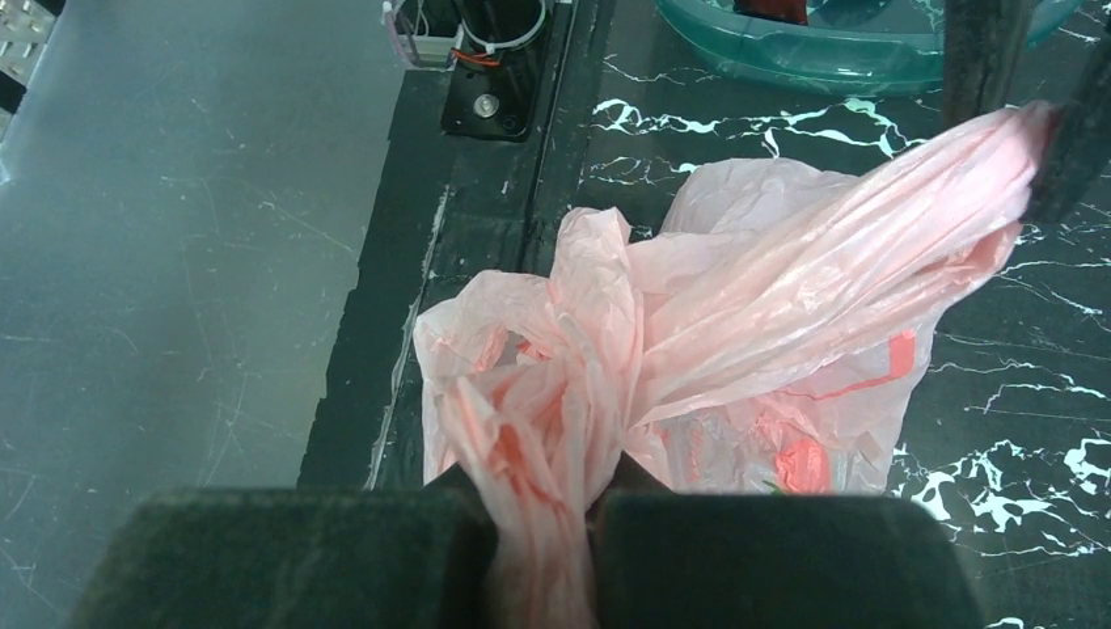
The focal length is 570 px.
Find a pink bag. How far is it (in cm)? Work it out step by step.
Position in the image: (712, 347)
Edges: (467, 472), (1022, 211)
Size in the image = √((1022 − 467)² + (472 − 211)²) = 613 px
Real size ≈ 9.9 cm
Depth = focal length × real size ÷ size in the image = 570 × 9.9 ÷ 613 = 9.2 cm
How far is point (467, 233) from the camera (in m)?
0.417
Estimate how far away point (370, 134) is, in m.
0.451
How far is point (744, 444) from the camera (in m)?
0.276
